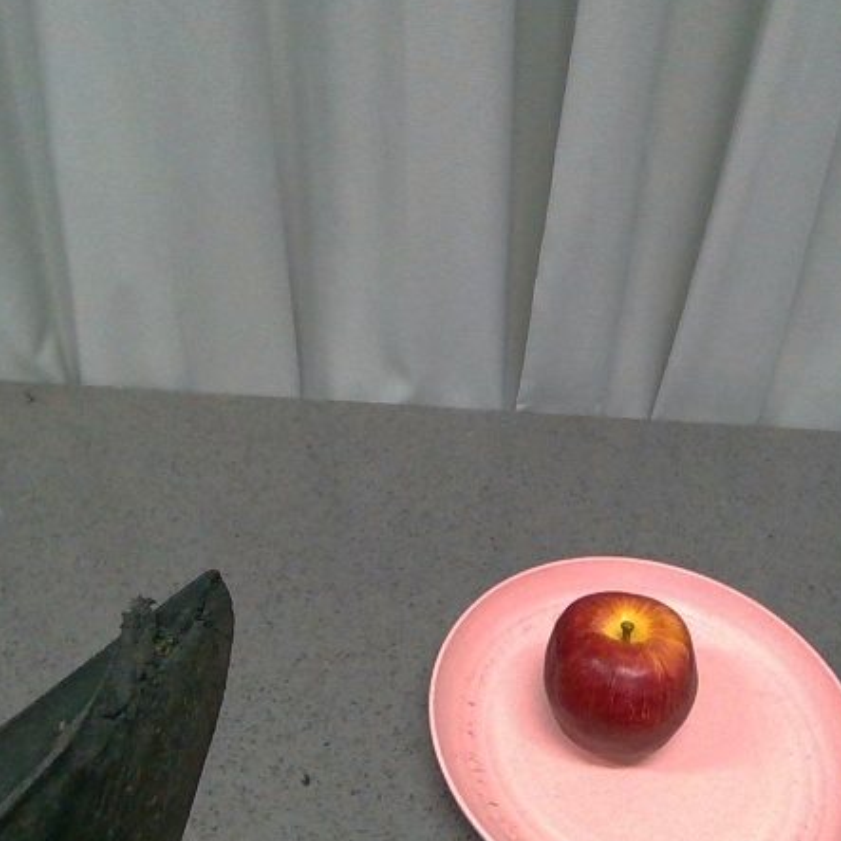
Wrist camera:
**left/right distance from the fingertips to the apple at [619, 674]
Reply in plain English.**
About 6.1 cm to the right, I think.

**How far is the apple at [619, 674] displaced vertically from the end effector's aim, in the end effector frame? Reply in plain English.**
Approximately 19.9 cm down.

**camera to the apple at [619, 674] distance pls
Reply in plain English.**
Close to 35.5 cm.

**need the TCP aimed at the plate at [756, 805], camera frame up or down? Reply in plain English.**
Head down to aim at the plate at [756, 805].

